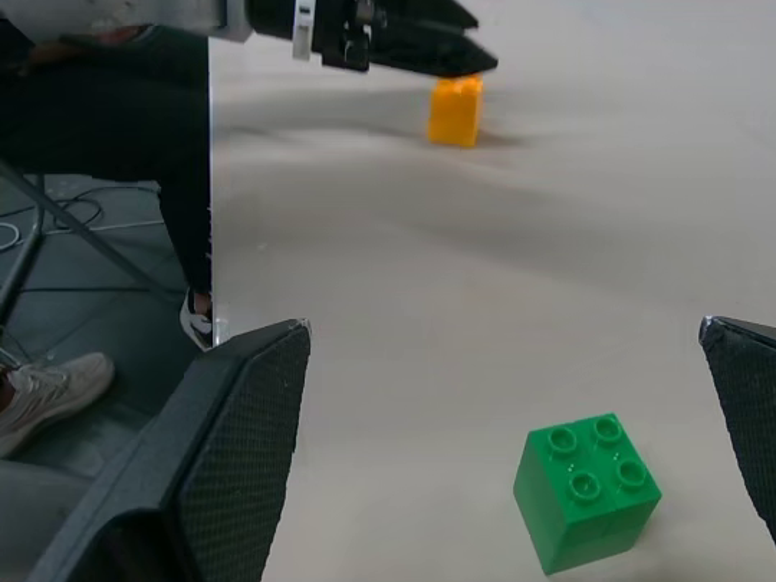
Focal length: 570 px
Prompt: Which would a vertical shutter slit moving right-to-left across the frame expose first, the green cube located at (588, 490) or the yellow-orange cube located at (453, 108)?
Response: the green cube

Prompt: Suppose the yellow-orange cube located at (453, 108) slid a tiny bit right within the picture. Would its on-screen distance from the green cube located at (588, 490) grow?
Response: no

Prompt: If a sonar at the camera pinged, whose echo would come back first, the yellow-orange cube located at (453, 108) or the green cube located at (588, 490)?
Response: the green cube

